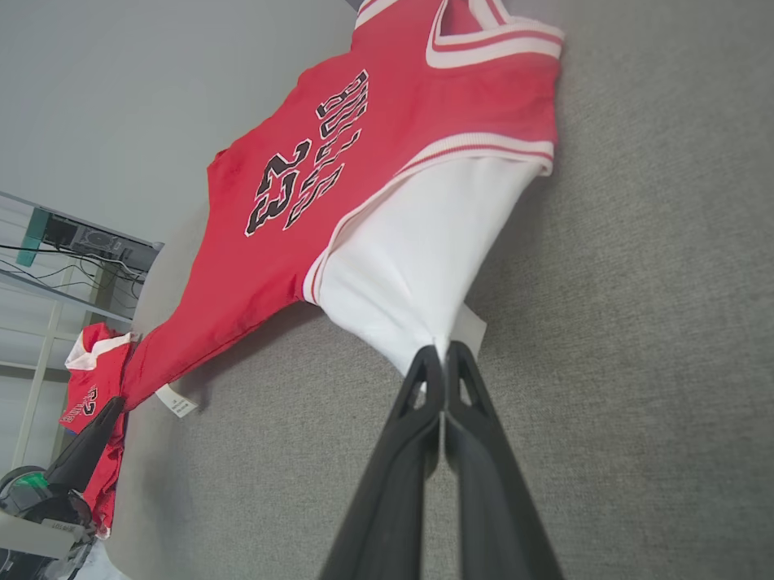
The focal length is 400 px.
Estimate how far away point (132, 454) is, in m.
0.437
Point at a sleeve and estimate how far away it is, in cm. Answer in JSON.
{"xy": [413, 272], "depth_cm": 14.1}
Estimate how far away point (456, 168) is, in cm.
15.8
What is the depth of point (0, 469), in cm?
170.8
